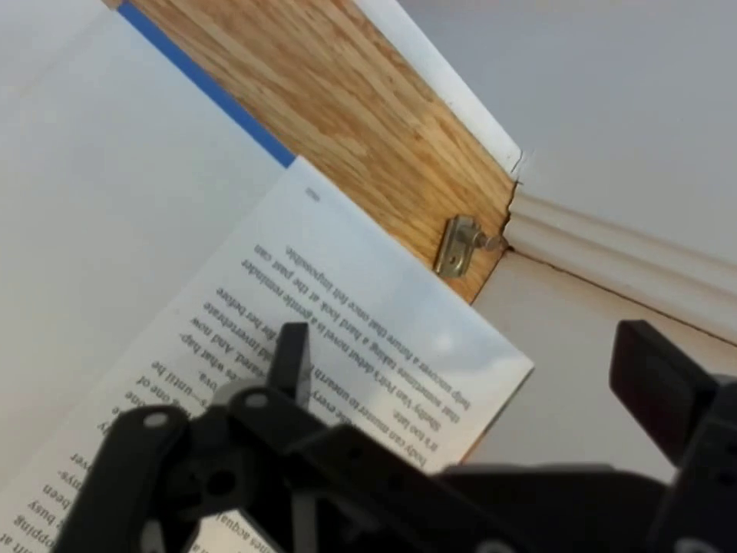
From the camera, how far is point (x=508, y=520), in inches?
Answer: It's roughly 3.3 in from the lens.
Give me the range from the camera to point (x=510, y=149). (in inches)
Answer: That's 12.7 in.
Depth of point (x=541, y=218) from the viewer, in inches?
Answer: Around 12.4 in.
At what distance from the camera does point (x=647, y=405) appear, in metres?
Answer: It's 0.142 m away.
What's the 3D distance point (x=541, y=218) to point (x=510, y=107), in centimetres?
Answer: Approximately 7.8 cm.
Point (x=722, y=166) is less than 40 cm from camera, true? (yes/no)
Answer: yes
